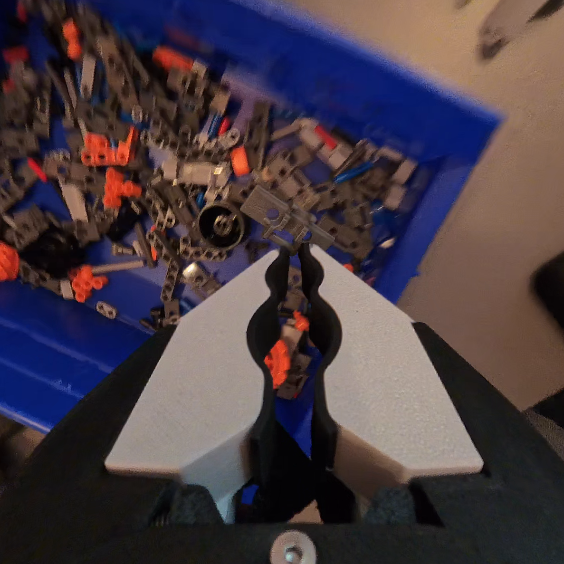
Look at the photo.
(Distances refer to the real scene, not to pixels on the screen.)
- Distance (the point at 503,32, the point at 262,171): 14.6 centimetres
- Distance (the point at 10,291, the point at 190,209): 13.8 centimetres
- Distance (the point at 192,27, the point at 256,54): 3.5 centimetres
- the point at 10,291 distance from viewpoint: 27.1 centimetres
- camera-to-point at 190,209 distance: 25.5 centimetres
